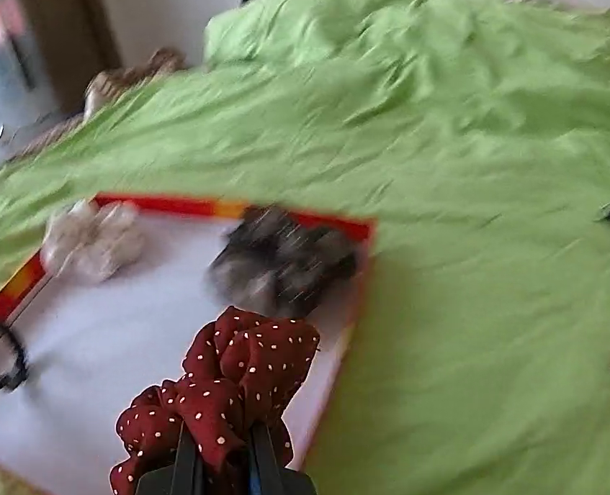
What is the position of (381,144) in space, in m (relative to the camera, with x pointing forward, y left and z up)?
(0.503, -0.091, 0.121)

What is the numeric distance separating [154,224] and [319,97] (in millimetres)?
279

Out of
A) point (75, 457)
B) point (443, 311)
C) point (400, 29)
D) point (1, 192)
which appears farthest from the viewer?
point (400, 29)

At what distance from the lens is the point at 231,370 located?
0.433 ft

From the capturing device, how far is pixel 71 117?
3.485ft

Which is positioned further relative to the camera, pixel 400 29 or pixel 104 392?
pixel 400 29

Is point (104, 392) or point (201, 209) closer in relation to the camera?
point (104, 392)

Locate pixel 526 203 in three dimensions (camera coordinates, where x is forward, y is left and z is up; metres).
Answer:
(0.385, -0.212, 0.048)

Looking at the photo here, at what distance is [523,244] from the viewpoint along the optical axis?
0.340 metres

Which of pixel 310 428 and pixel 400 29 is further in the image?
pixel 400 29

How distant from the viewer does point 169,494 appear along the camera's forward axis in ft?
0.257

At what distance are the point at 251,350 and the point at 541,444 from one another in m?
0.183

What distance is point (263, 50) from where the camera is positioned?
662 mm

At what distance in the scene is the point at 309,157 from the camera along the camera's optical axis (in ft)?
1.584

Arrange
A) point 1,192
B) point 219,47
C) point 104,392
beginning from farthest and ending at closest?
point 219,47
point 1,192
point 104,392

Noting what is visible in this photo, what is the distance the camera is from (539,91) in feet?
1.489

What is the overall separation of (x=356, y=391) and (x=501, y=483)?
0.100 m

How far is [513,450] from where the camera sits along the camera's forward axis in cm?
20.5

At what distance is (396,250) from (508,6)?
40.3 cm

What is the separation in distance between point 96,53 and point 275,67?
72.8 cm

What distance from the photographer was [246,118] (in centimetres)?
54.4

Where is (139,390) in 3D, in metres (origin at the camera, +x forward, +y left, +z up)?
(0.243, 0.099, -0.085)

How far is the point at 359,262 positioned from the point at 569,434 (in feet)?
0.575
